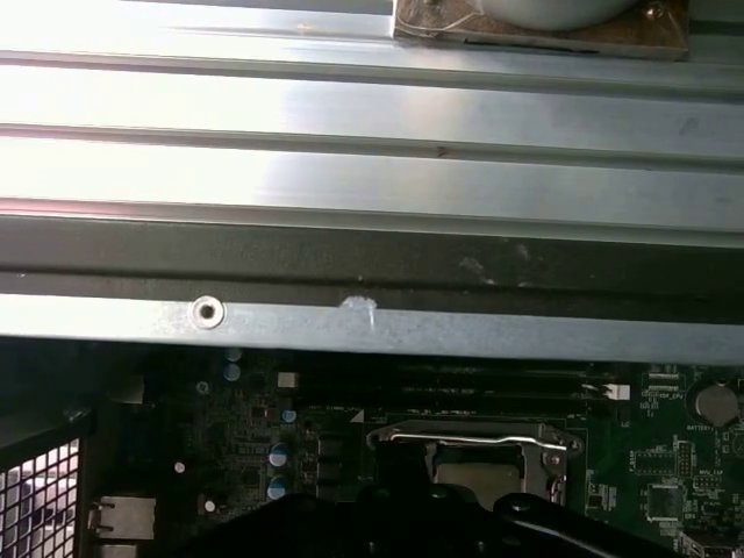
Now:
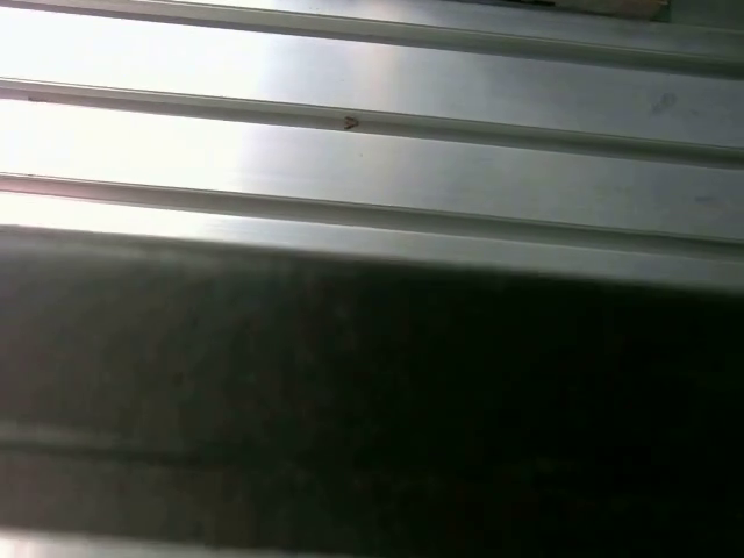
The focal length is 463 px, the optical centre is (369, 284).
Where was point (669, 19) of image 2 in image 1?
[688, 59]
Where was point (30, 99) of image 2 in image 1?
[195, 144]
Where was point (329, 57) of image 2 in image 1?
[427, 101]
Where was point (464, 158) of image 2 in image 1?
[537, 176]
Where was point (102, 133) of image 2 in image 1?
[254, 168]
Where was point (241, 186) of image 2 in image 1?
[366, 205]
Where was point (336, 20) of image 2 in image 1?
[431, 72]
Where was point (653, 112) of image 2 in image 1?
[681, 133]
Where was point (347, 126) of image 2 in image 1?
[438, 154]
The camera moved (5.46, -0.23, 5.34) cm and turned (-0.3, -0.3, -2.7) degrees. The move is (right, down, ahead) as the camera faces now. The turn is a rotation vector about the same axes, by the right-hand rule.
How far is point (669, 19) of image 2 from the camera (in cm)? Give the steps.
In image 1: (688, 59)
Lens distortion: small
Corrected for the turn = (688, 59) rotated by (0.3, 0.3, 2.7) degrees = (703, 71)
Disparity in y = 71 − 19 = 52 px
Pixels from centre = 71 − 284 = -213 px
Depth = (focal length × move down − pixels from centre × move ahead) / disparity = (463 × (-0.23) − (-213) × 5.34) / 52 = (-106.49 − (-1137.42)) / 52 = 1030.93 / 52 = 19.8 cm
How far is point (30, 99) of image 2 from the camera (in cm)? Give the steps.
In image 1: (195, 144)
Lens distortion: small
Corrected for the turn = (195, 144) rotated by (0.3, 0.3, 2.7) degrees = (204, 134)
Disparity in x = 204 − 30 = 174 px
Pixels from centre = 204 − 369 = -165 px
Depth = (focal length × move right − pixels from centre × move ahead) / disparity = (463 × 5.46 − (-165) × 5.34) / 174 = (2527.98 − (-881.1)) / 174 = 3409.08 / 174 = 19.6 cm
